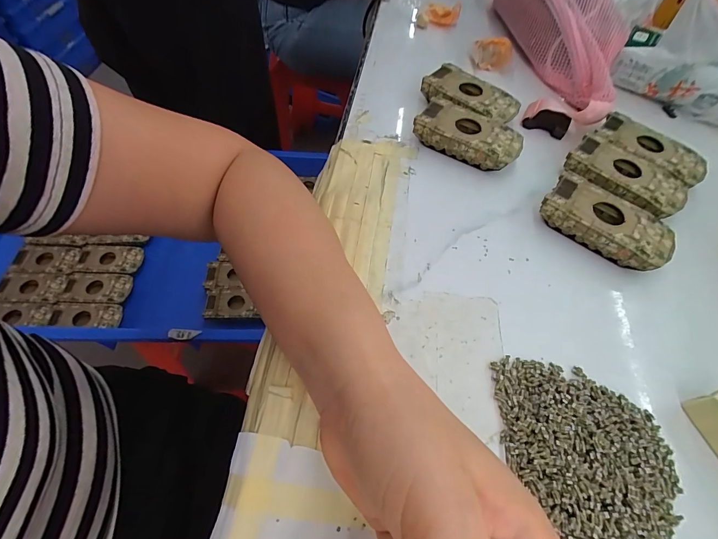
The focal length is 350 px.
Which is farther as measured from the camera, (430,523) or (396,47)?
(396,47)

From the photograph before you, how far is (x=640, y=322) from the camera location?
0.262 meters

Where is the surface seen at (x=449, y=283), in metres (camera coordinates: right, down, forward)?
(0.069, 0.010, 0.267)

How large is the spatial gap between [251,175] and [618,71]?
0.432m

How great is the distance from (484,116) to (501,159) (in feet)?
0.196

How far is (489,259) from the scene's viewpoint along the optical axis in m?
0.282

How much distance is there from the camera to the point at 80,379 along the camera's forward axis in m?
0.290

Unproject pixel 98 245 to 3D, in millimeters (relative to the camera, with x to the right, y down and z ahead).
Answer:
(-432, -40, 587)

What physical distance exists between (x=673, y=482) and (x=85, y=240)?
30.01 inches

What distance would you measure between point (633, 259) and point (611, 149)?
120 mm

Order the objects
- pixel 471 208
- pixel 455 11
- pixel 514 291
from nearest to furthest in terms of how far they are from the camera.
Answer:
1. pixel 514 291
2. pixel 471 208
3. pixel 455 11

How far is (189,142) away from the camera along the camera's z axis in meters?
0.242

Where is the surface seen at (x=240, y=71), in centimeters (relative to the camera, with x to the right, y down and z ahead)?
(-21.4, -35.8, 63.9)

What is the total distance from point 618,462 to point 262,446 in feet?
0.673

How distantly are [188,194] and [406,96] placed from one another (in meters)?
0.279

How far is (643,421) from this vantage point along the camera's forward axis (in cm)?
21.6

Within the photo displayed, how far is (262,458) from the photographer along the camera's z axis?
19.7 cm

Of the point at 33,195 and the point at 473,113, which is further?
the point at 473,113

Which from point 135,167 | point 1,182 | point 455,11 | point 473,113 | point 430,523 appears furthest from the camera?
point 455,11

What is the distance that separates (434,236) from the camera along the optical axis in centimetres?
28.7

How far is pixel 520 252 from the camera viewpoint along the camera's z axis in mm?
286

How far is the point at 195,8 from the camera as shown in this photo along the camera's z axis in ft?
1.763

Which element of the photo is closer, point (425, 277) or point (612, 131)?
point (425, 277)
